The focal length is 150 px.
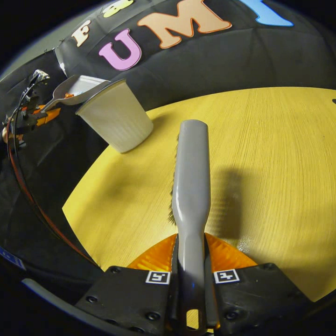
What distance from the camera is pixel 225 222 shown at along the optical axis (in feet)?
0.524

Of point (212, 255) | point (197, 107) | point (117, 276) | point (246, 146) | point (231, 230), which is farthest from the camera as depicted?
point (197, 107)

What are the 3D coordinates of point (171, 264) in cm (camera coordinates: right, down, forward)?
(0.0, 7.5, 8.4)

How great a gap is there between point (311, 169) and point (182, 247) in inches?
7.66

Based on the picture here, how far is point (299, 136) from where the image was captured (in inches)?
6.86

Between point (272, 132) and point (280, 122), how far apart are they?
0.045 m

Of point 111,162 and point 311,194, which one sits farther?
point 111,162

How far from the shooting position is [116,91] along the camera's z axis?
1.033 feet

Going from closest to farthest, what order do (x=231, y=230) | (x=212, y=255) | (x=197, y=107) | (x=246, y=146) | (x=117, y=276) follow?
(x=117, y=276), (x=212, y=255), (x=231, y=230), (x=246, y=146), (x=197, y=107)

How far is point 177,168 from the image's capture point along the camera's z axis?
0.420 feet

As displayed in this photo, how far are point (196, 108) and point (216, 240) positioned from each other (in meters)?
0.437

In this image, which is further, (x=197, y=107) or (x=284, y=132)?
(x=197, y=107)

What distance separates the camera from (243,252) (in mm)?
122

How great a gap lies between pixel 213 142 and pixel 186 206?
202 mm

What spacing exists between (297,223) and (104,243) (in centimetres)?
30.8

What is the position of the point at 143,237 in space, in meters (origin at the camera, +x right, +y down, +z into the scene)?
(-0.041, 0.117, 0.203)

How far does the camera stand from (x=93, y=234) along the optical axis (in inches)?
10.45

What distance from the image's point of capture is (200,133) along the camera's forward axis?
144mm

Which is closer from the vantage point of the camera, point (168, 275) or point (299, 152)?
point (168, 275)

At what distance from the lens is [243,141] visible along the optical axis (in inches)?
9.24

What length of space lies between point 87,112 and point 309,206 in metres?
0.475

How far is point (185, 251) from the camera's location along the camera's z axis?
0.300 feet

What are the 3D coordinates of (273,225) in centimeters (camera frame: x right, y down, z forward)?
(11.4, 7.3, 12.4)
